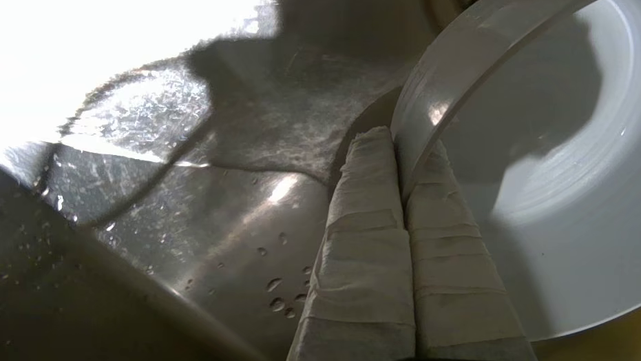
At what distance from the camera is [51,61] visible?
22.3cm

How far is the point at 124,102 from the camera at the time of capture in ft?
0.786

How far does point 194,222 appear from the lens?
27.9 centimetres

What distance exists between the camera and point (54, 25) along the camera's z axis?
0.711ft

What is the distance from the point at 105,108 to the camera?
0.787ft

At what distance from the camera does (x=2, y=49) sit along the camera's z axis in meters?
0.219

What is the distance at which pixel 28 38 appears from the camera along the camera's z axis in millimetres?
217

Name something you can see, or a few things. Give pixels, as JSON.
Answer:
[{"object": "white bowl", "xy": [597, 149]}]

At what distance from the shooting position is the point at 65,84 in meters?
0.229
